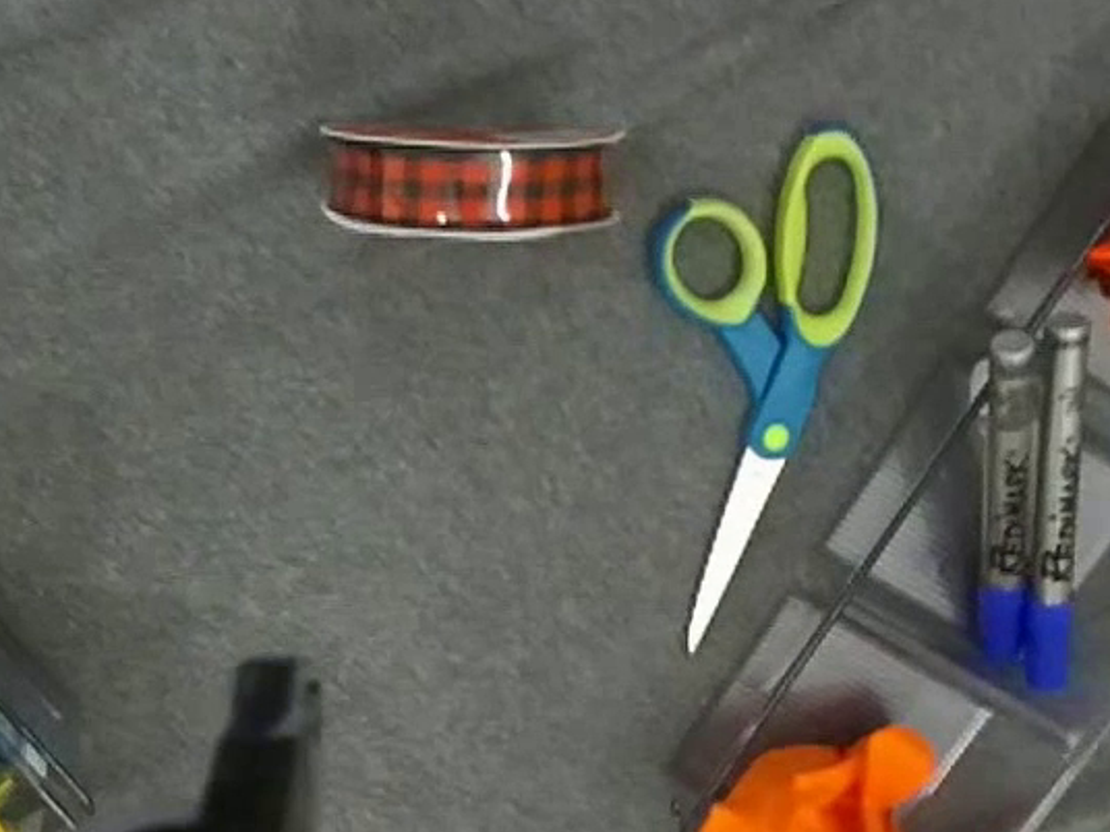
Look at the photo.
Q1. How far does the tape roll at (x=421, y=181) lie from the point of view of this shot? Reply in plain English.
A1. About 45.2 centimeters from the camera.

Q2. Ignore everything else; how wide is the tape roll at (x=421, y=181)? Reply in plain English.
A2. About 3.2 centimeters, judging by the image.

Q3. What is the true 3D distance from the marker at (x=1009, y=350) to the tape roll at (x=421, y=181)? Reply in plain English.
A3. 21.4 centimeters

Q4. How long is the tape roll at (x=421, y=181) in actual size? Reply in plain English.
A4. I make the tape roll at (x=421, y=181) about 8.7 centimeters.

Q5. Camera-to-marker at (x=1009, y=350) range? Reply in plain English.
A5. 51.8 centimeters from the camera.

